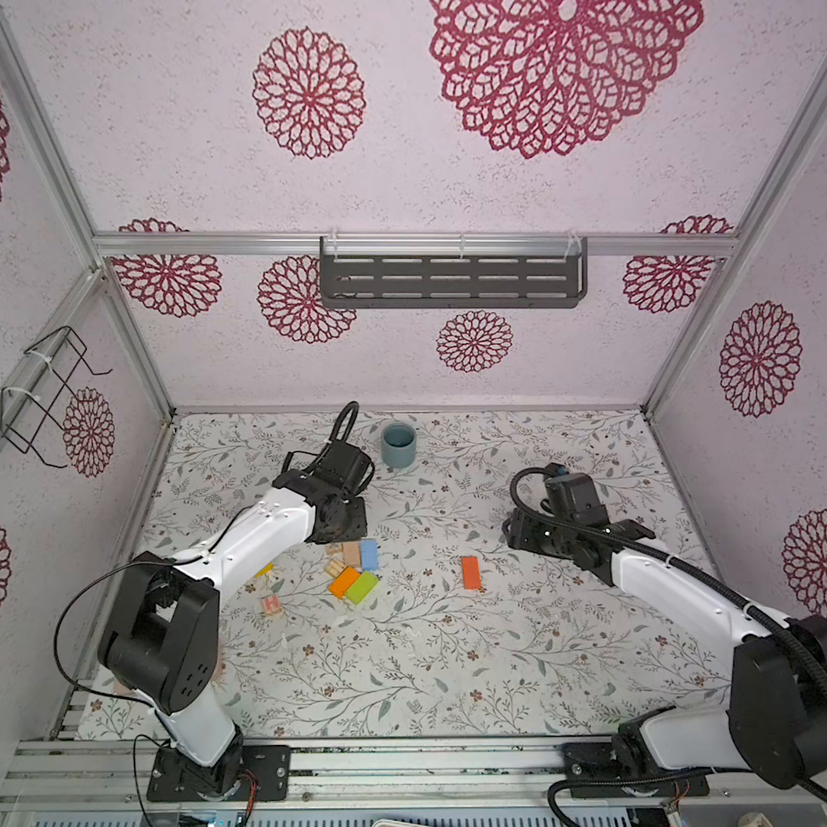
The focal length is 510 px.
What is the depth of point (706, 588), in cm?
52.3
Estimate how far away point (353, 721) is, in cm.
80.3
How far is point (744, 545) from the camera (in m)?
0.970
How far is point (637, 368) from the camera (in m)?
1.199
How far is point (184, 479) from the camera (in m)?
1.113
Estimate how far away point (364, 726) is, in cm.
80.0
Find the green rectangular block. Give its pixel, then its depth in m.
(358, 591), 0.936 m
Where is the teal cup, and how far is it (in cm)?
(398, 449), 110.4 cm
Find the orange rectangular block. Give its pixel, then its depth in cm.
(347, 577), 95.6 cm
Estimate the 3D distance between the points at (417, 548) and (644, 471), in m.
0.540
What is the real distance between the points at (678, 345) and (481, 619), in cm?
75.0
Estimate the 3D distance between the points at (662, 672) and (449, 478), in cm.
51.8
